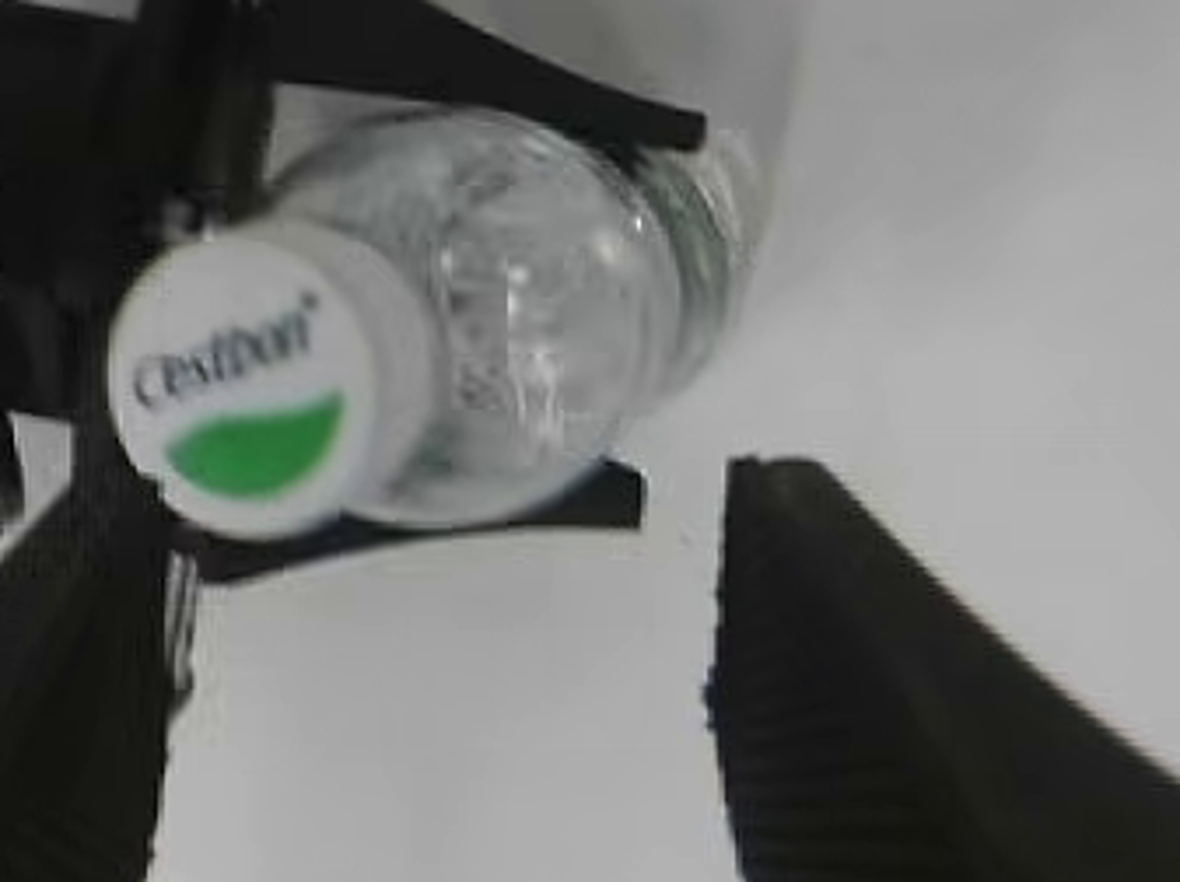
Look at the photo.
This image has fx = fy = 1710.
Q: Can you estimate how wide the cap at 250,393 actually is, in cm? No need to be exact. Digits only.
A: 4
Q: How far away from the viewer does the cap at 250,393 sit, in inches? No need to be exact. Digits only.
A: 7
